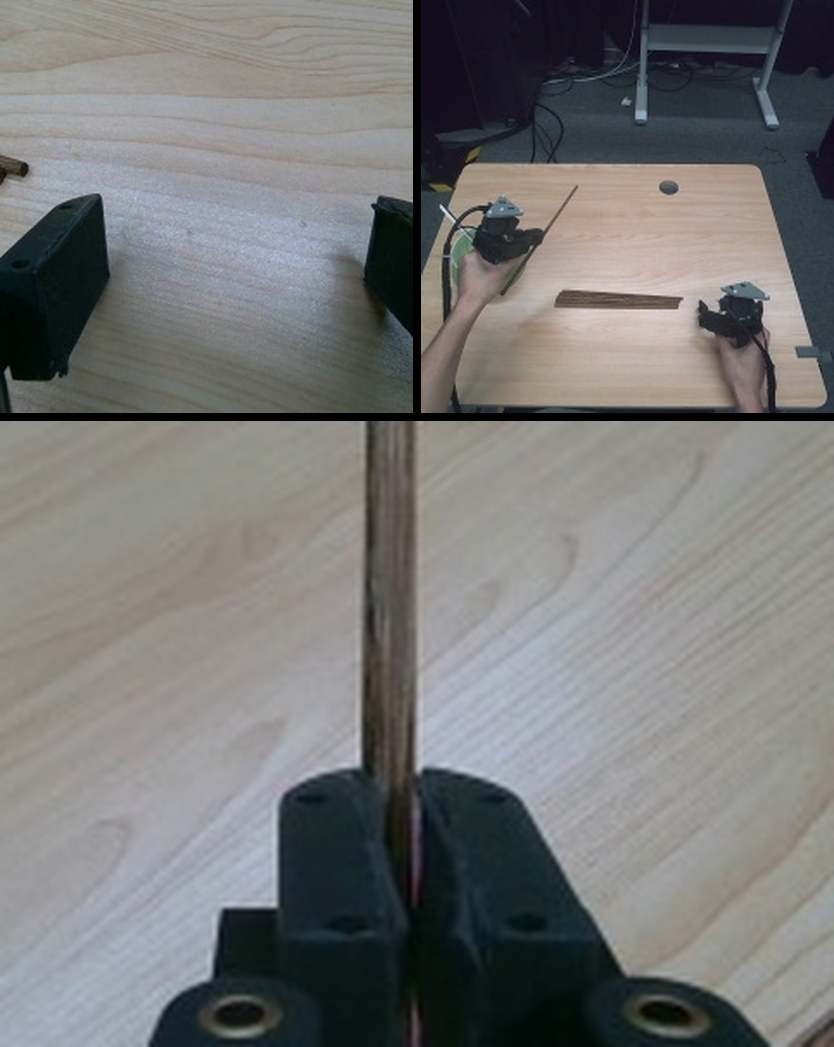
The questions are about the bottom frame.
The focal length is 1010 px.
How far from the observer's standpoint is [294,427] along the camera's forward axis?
34.2cm

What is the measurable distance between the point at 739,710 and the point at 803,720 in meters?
0.018

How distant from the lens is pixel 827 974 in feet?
0.834

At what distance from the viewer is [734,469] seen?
1.170 ft

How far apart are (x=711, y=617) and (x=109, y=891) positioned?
0.194 meters

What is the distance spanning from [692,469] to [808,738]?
0.109m

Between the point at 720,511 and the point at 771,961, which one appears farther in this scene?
the point at 720,511

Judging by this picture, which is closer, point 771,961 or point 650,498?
point 771,961

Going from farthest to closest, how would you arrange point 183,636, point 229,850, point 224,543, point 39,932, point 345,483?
point 345,483 > point 224,543 > point 183,636 > point 229,850 > point 39,932

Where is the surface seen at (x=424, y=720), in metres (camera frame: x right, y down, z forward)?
(0.001, -0.003, 0.282)

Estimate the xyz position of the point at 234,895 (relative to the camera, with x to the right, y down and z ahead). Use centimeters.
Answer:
(-4.6, 4.0, 24.4)

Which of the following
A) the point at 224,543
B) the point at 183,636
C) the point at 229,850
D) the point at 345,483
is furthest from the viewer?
the point at 345,483

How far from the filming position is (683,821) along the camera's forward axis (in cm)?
27.4

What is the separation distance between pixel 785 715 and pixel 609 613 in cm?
5.7

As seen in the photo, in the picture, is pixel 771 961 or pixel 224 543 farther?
pixel 224 543

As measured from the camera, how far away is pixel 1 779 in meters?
0.252

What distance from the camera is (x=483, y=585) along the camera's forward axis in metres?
0.313

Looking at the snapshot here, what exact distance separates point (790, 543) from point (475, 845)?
0.278m

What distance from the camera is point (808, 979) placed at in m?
0.253

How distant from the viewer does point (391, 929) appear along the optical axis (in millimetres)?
81

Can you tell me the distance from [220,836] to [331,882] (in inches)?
6.76

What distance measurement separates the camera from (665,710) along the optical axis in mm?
294

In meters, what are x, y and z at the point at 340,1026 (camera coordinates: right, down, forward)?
(-0.006, 0.023, 0.078)
